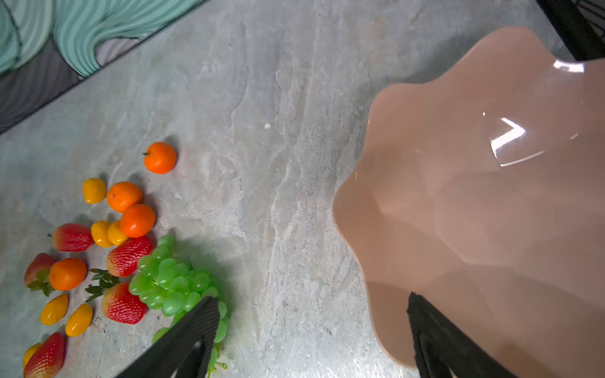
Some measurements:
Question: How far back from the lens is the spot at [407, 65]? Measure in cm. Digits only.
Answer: 25

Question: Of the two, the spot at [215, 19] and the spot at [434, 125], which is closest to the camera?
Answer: spot at [434, 125]

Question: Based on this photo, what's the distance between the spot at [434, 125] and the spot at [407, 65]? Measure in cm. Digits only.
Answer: 8

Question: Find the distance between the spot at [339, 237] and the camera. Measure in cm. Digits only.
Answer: 23

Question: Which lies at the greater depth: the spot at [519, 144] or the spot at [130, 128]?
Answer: spot at [130, 128]

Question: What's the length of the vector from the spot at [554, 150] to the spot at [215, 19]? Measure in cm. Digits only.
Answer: 46

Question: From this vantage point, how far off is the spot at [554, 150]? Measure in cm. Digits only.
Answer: 20

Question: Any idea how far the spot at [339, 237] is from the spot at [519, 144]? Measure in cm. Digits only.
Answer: 19

